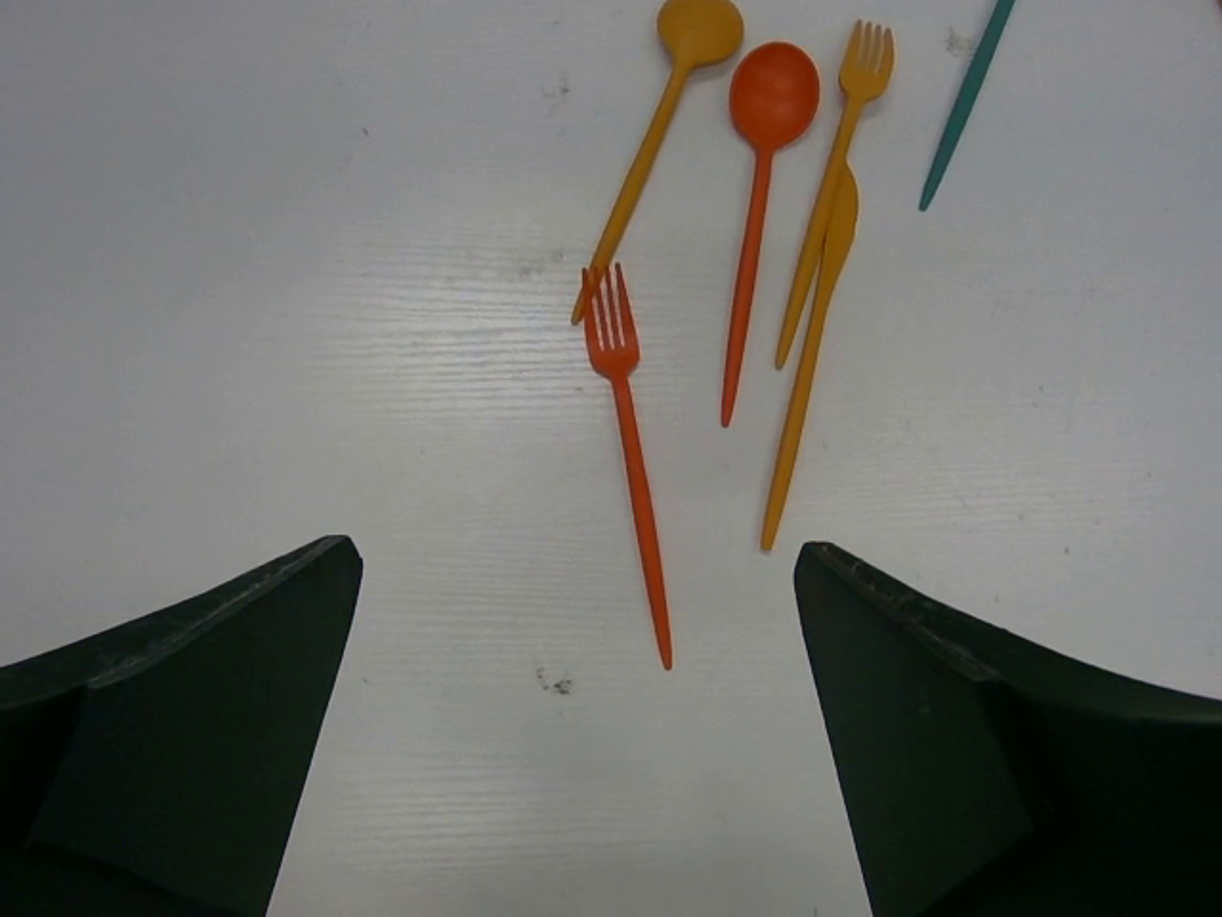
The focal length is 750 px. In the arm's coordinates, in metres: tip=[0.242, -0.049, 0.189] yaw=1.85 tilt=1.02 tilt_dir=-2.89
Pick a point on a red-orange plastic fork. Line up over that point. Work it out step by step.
Red-orange plastic fork: at (613, 344)
Going straight down, the gripper lands at: (573, 567)
Error right in the image ≈ 0.017 m
Error up in the image ≈ 0.098 m
Image right, in the arm's axes = (cos(yaw), sin(yaw)) = (cos(1.85), sin(1.85)) = (-0.276, 0.961)
Image up, in the arm's axes = (-sin(yaw), cos(yaw)) = (-0.961, -0.276)
Move = error right * image right + error up * image up = 0.017 * (-0.276, 0.961) + 0.098 * (-0.961, -0.276) = (-0.099, -0.011) m
Goal = tip + move = (0.242, -0.049) + (-0.099, -0.011) = (0.143, -0.060) m
Length of the move = sqrt((-0.099)^2 + (-0.011)^2) = 0.100 m
Lined up already (within 0.02 m)? 0.100 >= 0.02, so no
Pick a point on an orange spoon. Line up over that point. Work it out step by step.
Orange spoon: at (774, 90)
Going straight down, the gripper lands at: (573, 567)
Error right in the image ≈ 0.089 m
Error up in the image ≈ 0.215 m
Image right, in the arm's axes = (cos(yaw), sin(yaw)) = (cos(1.85), sin(1.85)) = (-0.276, 0.961)
Image up, in the arm's axes = (-sin(yaw), cos(yaw)) = (-0.961, -0.276)
Move = error right * image right + error up * image up = 0.089 * (-0.276, 0.961) + 0.215 * (-0.961, -0.276) = (-0.231, 0.026) m
Goal = tip + move = (0.242, -0.049) + (-0.231, 0.026) = (0.011, -0.023) m
Length of the move = sqrt((-0.231)^2 + 0.026^2) = 0.232 m
Lined up already (within 0.02 m)? 0.232 >= 0.02, so no
